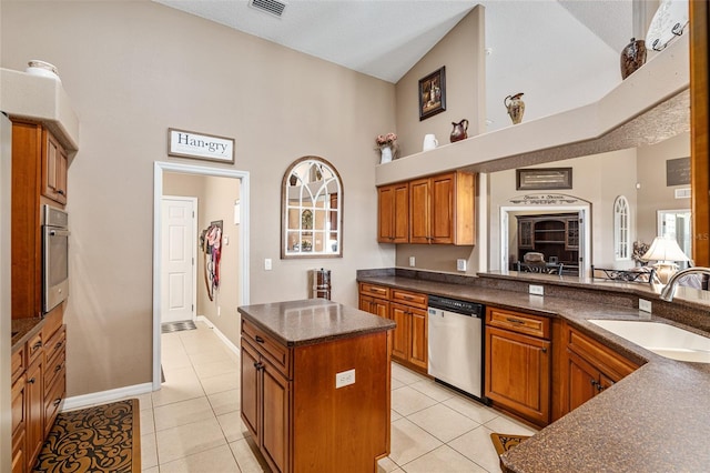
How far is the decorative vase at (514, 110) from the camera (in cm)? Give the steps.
Edges: (513, 94), (515, 124)
True span ≈ 28.3 cm
Span in pixels = √((515 - 513)² + (124 - 94)²) = 30 px
Focal length ≈ 340 px
Depth = focal length × true span / span in pixels = 340 × 28.3 / 30 = 320.7 cm
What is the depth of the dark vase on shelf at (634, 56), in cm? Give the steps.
Edges: (643, 40), (622, 79)
True span ≈ 27.9 cm
Span in pixels = √((643 - 622)² + (79 - 40)²) = 44 px
Depth = focal length × true span / span in pixels = 340 × 27.9 / 44 = 215.6 cm
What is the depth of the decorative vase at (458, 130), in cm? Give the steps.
Edges: (461, 119), (461, 140)
True span ≈ 22.6 cm
Span in pixels = 140 - 119 = 21 px
Depth = focal length × true span / span in pixels = 340 × 22.6 / 21 = 365.9 cm
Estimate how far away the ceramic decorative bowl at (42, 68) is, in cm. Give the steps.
Edges: (25, 70), (59, 76)
True span ≈ 23.2 cm
Span in pixels = √((59 - 25)² + (76 - 70)²) = 35 px
Depth = focal length × true span / span in pixels = 340 × 23.2 / 35 = 225.4 cm
